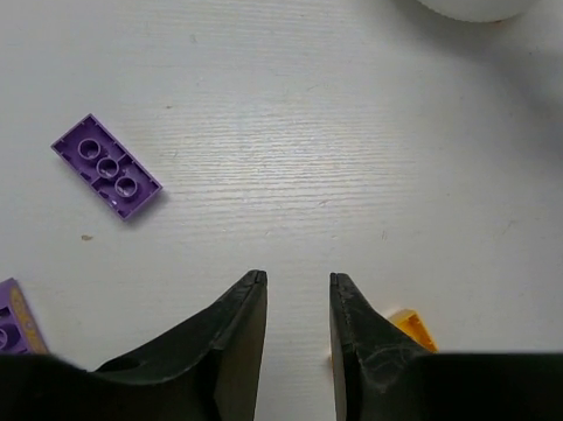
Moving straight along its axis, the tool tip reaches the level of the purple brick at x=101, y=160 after 5 inches.
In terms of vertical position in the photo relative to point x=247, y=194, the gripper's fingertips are further down.
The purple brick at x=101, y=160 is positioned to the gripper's left.
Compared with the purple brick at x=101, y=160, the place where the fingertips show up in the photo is lower.
